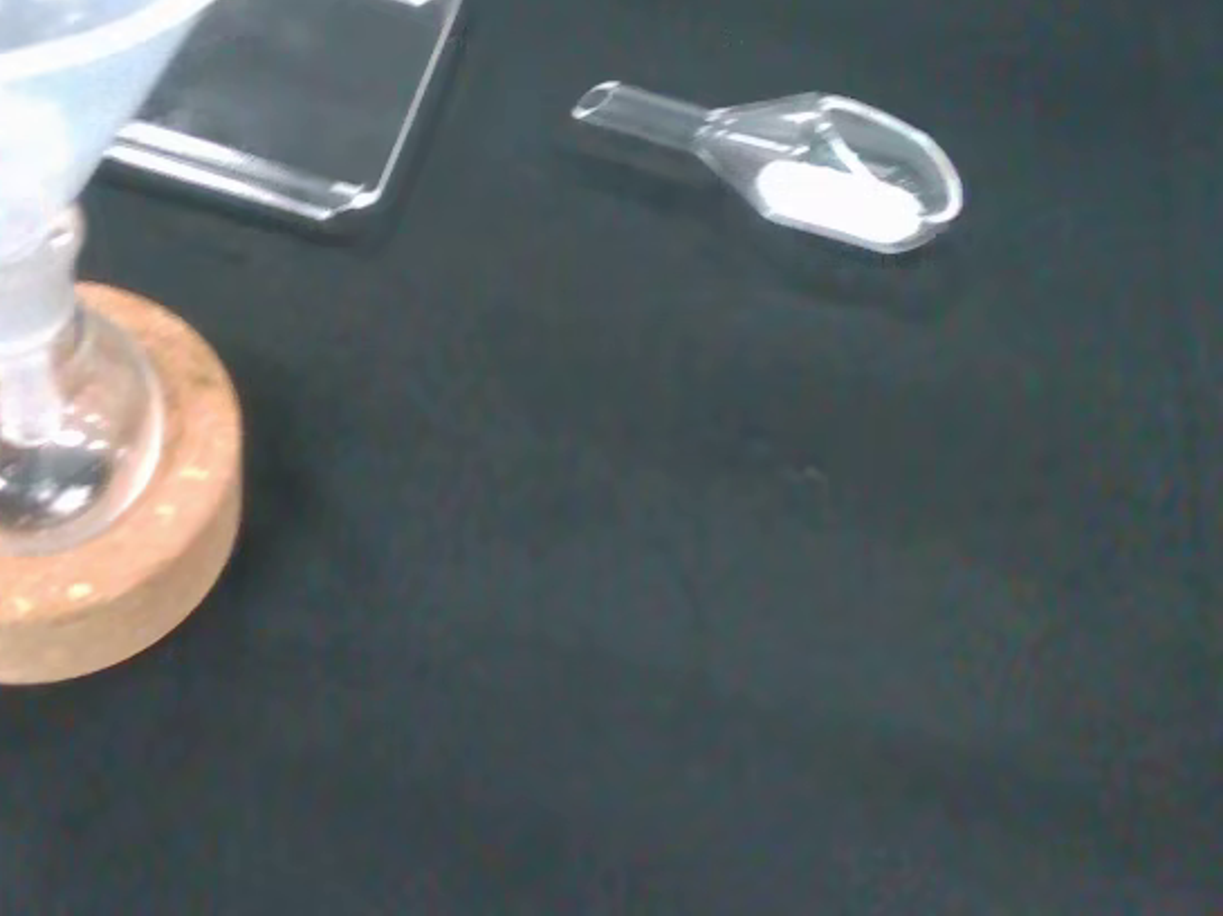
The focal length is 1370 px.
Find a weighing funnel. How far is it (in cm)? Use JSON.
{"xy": [797, 165], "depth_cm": 38.2}
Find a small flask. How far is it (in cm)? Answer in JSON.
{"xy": [25, 432], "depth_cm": 24.0}
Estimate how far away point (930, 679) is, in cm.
30.1
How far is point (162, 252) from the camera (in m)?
0.335
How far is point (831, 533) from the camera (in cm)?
31.9
